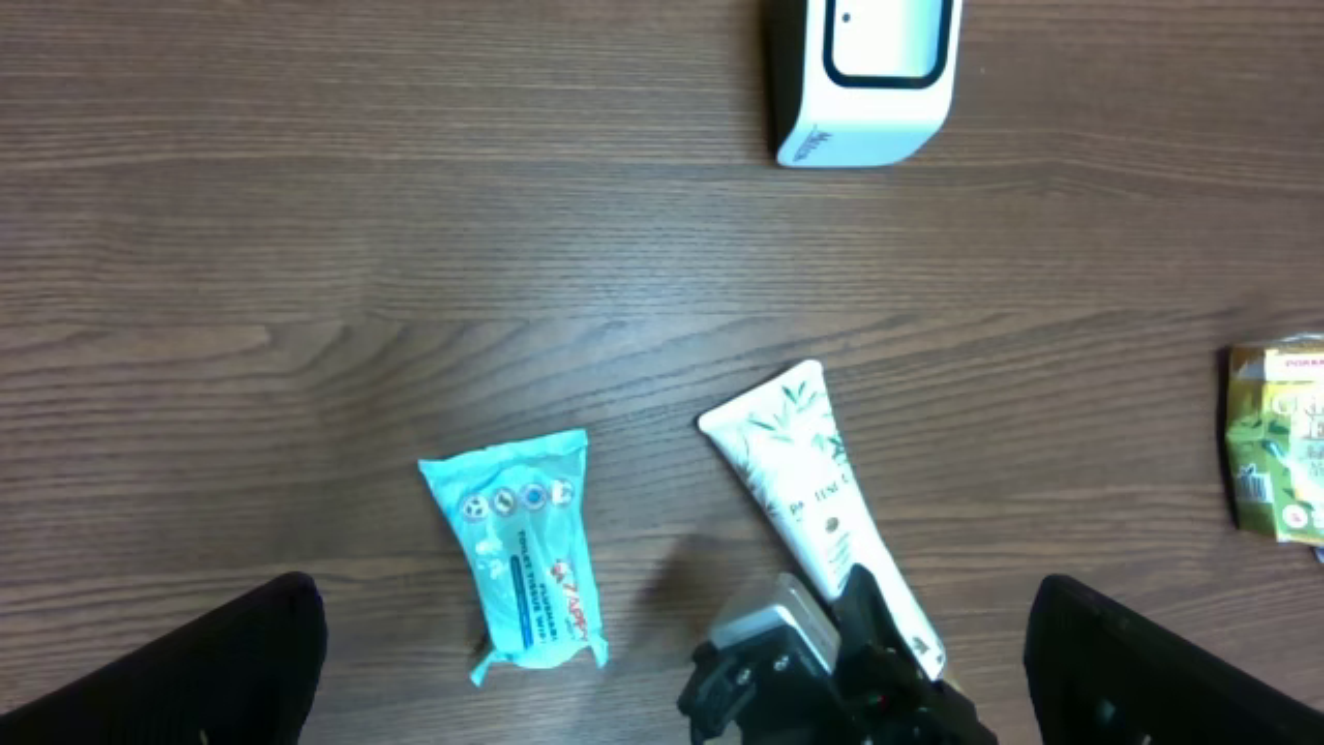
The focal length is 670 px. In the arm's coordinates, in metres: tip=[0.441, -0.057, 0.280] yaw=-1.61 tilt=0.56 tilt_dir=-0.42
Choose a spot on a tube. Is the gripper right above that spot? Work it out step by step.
Tube: pixel (774, 433)
Going straight down, the gripper lands at: (548, 466)
Gap right in the picture ≈ 0.126 m
Gap up in the picture ≈ 0.018 m
Picture right, in the arm's axes = (cos(yaw), sin(yaw)) = (cos(-1.61), sin(-1.61)) = (-0.039, -0.999)
Picture up, in the arm's axes = (-sin(yaw), cos(yaw)) = (0.999, -0.039)
Move = gap right · picture right + gap up · picture up = 0.126 · (-0.039, -0.999) + 0.018 · (0.999, -0.039) = (0.013, -0.127) m
Target = tip + move = (0.441, -0.057) + (0.013, -0.127) = (0.454, -0.184) m
Distance to move = √(0.013² + (-0.127)²) = 0.128 m
Lined up (within 0.02 m)? 0.128 ≥ 0.02, so no
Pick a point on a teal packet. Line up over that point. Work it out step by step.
Teal packet: pixel (507, 487)
Going straight down, the gripper lands at: (548, 466)
Gap right in the picture ≈ -0.021 m
Gap up in the picture ≈ -0.011 m
Picture right, in the arm's axes = (cos(yaw), sin(yaw)) = (cos(-1.61), sin(-1.61)) = (-0.039, -0.999)
Picture up, in the arm's axes = (-sin(yaw), cos(yaw)) = (0.999, -0.039)
Move = gap right · picture right + gap up · picture up = -0.021 · (-0.039, -0.999) + (-0.011) · (0.999, -0.039) = (-0.010, 0.021) m
Target = tip + move = (0.441, -0.057) + (-0.010, 0.021) = (0.431, -0.036) m
Distance to move = √((-0.010)² + 0.021²) = 0.023 m
Lined up before the move (within 0.02 m)? 0.023 ≥ 0.02, so no
